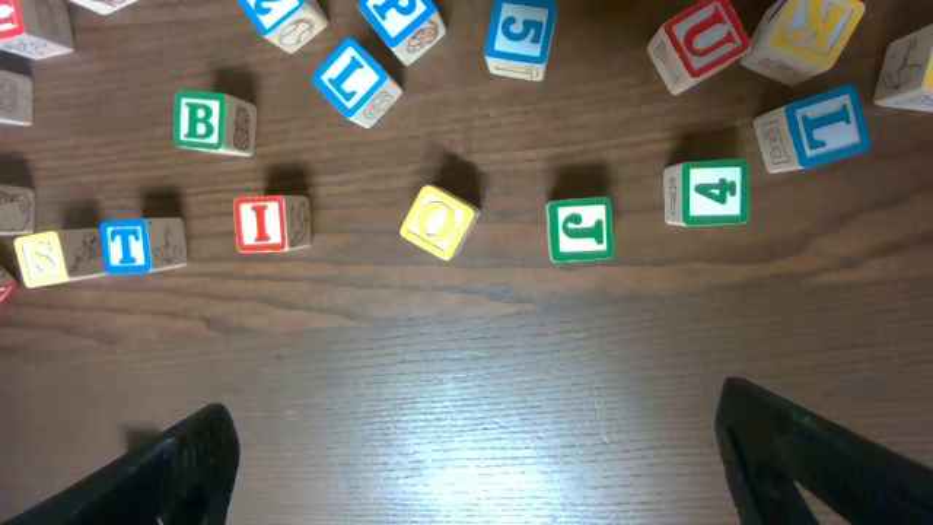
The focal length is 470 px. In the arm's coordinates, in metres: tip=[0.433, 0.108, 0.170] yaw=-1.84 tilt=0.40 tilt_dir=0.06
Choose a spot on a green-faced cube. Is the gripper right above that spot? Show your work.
Green-faced cube: pixel (707, 188)
Going straight down, the gripper lands at: (506, 305)
Gap right in the picture ≈ 0.096 m
Gap up in the picture ≈ 0.063 m
Picture right, in the arm's axes = (cos(yaw), sin(yaw)) = (cos(-1.84), sin(-1.84)) = (-0.266, -0.964)
Picture up, in the arm's axes = (-sin(yaw), cos(yaw)) = (0.964, -0.266)
Move = gap right × picture right + gap up × picture up = 0.096 × (-0.266, -0.964) + 0.063 × (0.964, -0.266) = (0.035, -0.109) m
Goal = tip + move = (0.433, 0.108) + (0.035, -0.109) = (0.468, -0.001) m
Length of the move = √(0.035² + (-0.109)²) = 0.114 m
Lined up (within 0.02 m)? 0.114 ≥ 0.02, so no
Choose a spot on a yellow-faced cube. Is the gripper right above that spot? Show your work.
Yellow-faced cube: pixel (442, 216)
Going straight down, the gripper lands at: (506, 305)
Gap right in the picture ≈ -0.030 m
Gap up in the picture ≈ 0.050 m
Picture right, in the arm's axes = (cos(yaw), sin(yaw)) = (cos(-1.84), sin(-1.84)) = (-0.266, -0.964)
Picture up, in the arm's axes = (-sin(yaw), cos(yaw)) = (0.964, -0.266)
Move = gap right × picture right + gap up × picture up = -0.030 × (-0.266, -0.964) + 0.050 × (0.964, -0.266) = (0.056, 0.016) m
Goal = tip + move = (0.433, 0.108) + (0.056, 0.016) = (0.489, 0.124) m
Length of the move = √(0.056² + 0.016²) = 0.058 m
Lined up (within 0.02 m)? 0.058 ≥ 0.02, so no
